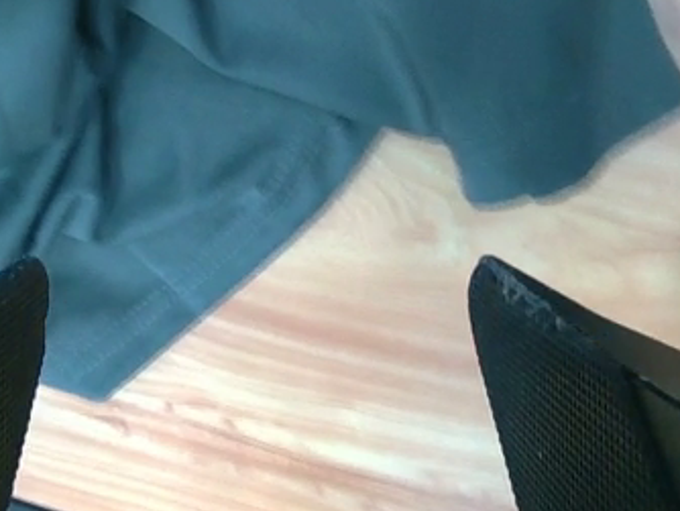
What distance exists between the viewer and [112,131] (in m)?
0.25

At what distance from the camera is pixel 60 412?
319 mm

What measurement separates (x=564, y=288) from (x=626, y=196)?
0.04m

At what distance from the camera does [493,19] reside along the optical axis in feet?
0.64

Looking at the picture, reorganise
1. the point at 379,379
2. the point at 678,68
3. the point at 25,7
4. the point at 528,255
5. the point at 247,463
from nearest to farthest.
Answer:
the point at 25,7 → the point at 678,68 → the point at 528,255 → the point at 379,379 → the point at 247,463

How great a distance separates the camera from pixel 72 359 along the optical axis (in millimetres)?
291

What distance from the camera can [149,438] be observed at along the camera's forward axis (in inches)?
12.44

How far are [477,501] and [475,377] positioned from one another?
53mm

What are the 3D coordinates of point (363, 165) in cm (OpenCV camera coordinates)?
(0.7, -2.8, 24.9)

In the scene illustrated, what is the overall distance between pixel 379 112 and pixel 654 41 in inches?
2.95

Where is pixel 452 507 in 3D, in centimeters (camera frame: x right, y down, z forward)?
(4.1, 9.1, 30.3)

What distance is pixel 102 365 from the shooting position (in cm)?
29.3

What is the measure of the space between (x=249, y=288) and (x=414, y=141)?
0.08m

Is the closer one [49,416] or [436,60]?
[436,60]

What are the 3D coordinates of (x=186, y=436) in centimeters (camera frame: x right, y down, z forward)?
(-6.0, 7.0, 31.2)

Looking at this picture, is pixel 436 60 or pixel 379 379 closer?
pixel 436 60

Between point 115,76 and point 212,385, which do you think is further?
point 212,385

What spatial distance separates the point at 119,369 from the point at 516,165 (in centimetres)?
16.8

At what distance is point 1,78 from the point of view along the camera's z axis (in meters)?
0.21

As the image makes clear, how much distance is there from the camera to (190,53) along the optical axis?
23.3cm

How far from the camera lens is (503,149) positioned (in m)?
0.21

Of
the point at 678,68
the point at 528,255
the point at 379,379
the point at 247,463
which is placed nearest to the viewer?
the point at 678,68

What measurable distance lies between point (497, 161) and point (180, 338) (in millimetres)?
141
